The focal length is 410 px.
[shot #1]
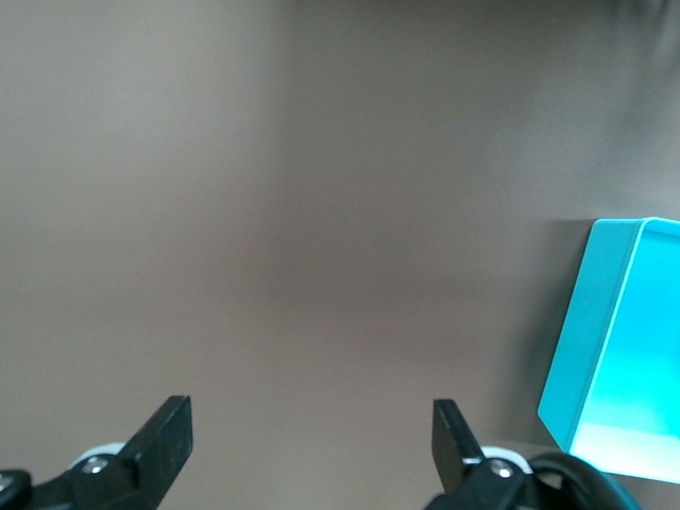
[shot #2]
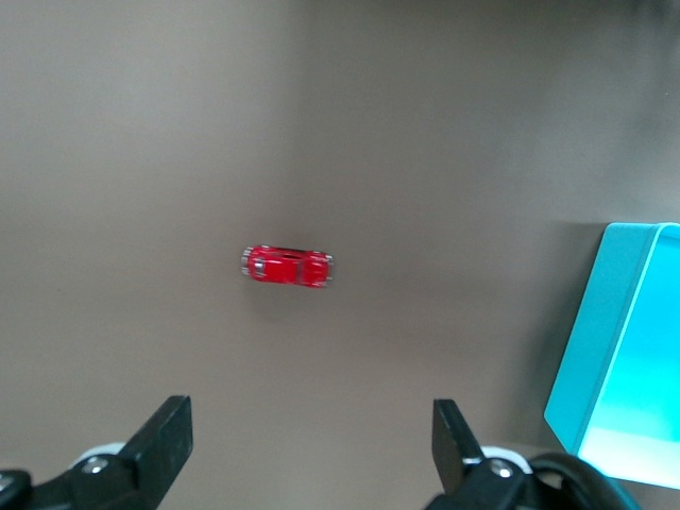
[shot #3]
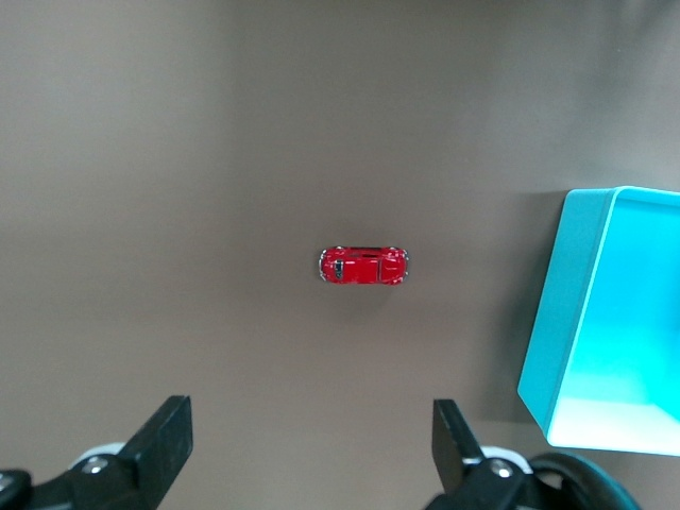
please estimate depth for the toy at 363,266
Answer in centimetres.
50.4 cm.
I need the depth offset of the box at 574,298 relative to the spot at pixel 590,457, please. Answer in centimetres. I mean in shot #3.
-15.3 cm.
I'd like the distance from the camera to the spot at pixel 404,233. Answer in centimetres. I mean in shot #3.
53.0 cm.
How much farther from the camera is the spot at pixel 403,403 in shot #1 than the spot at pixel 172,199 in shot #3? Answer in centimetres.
9.5 cm.
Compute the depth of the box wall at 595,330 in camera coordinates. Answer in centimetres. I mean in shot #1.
50.3 cm.
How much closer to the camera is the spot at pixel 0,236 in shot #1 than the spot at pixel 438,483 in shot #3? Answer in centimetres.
8.6 cm.
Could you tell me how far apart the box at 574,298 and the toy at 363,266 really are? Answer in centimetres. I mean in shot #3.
25.0 cm.
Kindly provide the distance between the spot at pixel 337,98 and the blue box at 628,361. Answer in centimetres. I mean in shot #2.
55.4 cm.
